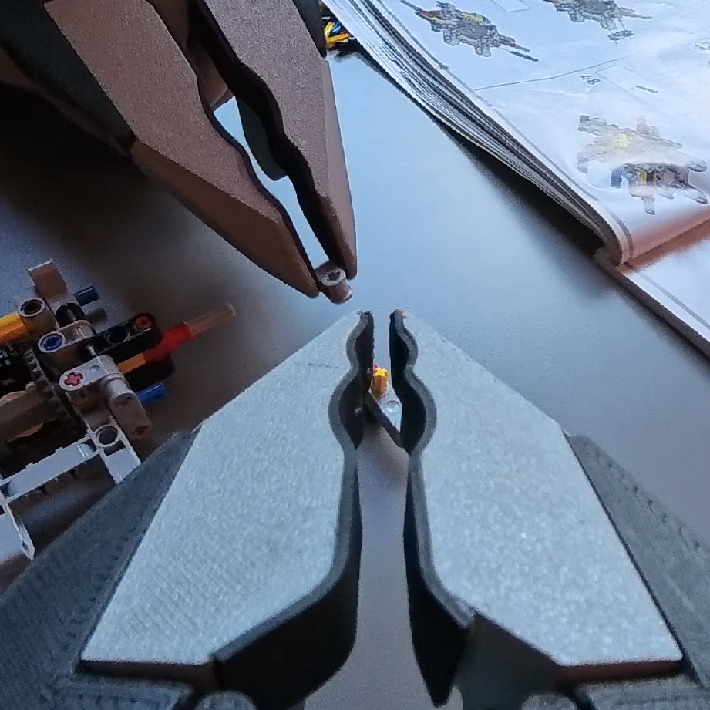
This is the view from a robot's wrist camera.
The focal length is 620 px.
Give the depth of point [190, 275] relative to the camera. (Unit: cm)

23.7

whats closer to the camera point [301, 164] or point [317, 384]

point [317, 384]

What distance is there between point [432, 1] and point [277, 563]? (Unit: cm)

38.1

